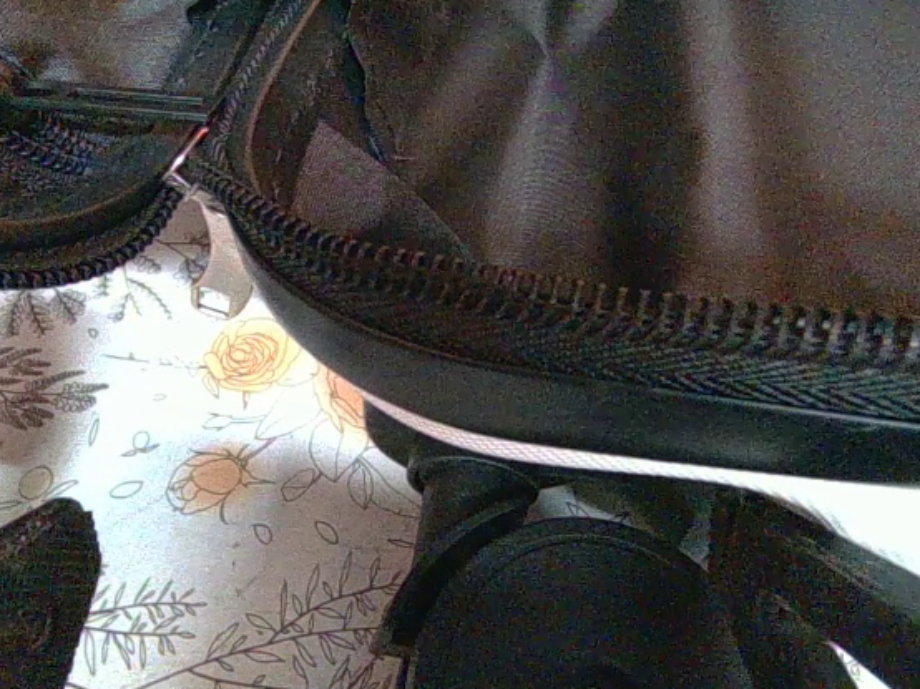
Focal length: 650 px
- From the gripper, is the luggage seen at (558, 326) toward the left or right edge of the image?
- Right
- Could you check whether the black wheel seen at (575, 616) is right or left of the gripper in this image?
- Right
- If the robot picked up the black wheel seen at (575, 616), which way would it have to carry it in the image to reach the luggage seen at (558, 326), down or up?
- Up
